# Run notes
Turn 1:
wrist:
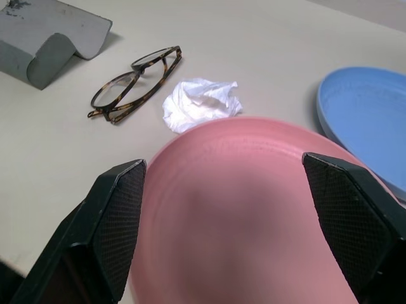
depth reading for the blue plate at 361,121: 27cm
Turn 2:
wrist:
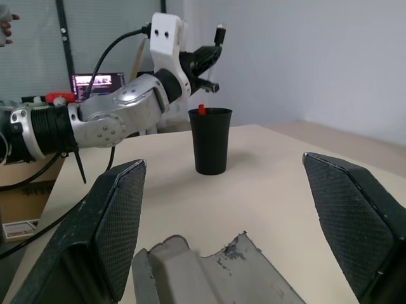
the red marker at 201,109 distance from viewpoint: 45cm
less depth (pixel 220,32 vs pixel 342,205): pixel 342,205
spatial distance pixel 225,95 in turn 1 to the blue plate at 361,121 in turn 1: 16cm
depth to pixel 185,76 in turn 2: 35cm
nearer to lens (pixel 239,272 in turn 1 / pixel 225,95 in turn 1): pixel 239,272 in turn 1
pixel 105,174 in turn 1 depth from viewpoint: 8cm
